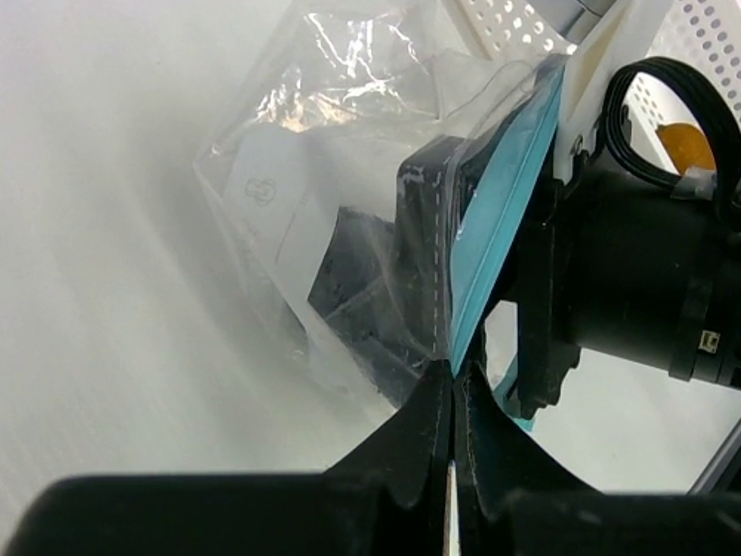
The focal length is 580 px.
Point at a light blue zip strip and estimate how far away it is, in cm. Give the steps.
Position in the image: (503, 194)
Edges: (470, 204), (519, 224)
Span in the image = √((519 - 470)² + (224 - 204)²) = 53 px
True span ≈ 1.3 cm
Distance from the camera = focal length × true span / span in the image = 580 × 1.3 / 53 = 14.2 cm
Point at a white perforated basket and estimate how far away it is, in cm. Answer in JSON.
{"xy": [706, 31], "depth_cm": 47.5}
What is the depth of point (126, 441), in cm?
20.5
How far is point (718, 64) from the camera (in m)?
0.479
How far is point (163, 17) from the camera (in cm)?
25.8
